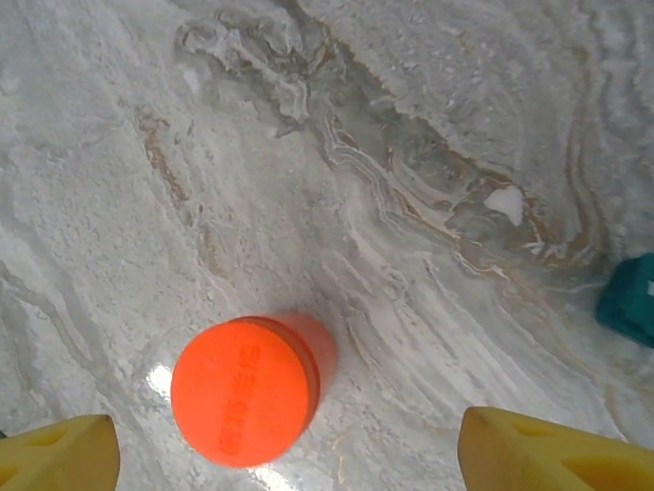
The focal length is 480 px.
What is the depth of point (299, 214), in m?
0.277
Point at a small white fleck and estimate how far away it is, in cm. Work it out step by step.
Location: (505, 203)
Edges: (494, 192), (523, 210)
Size in the image = sqrt((523 - 494)**2 + (210 - 192)**2) = 34 px
Real size ~ 1.8 cm
Distance from the camera = focal length * real size / size in the image = 480 * 1.8 / 34 = 25.4 cm
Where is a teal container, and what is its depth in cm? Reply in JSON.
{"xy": [636, 303], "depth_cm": 21.2}
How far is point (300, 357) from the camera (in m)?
0.164
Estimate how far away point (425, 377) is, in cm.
25.6
